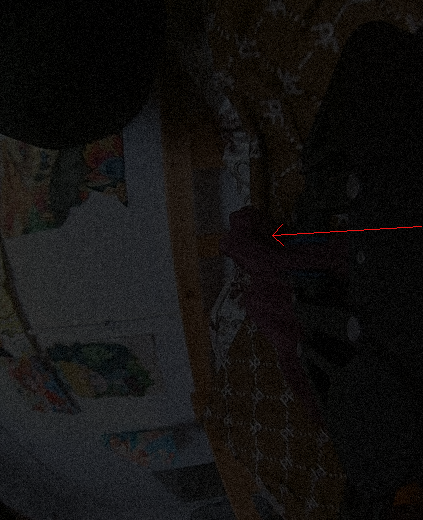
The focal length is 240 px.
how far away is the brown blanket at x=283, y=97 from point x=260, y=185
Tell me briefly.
Roughly 12.1 cm.
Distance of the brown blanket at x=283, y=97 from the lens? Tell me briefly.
Somewhere near 22.6 cm.
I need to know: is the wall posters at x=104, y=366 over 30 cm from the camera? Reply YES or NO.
YES
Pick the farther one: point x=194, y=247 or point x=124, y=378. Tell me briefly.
Point x=124, y=378 is farther.
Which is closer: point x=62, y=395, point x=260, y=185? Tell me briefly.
The nearer one is point x=260, y=185.
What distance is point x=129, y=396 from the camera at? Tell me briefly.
About 67.5 cm from the camera.
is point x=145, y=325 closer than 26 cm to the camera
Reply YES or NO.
NO
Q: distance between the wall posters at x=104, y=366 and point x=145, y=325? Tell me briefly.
About 21.2 cm, straight-line.
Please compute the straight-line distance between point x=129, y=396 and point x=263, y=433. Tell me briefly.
Approximately 50.7 cm.
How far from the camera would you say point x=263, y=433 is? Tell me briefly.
It's about 38.7 cm away.
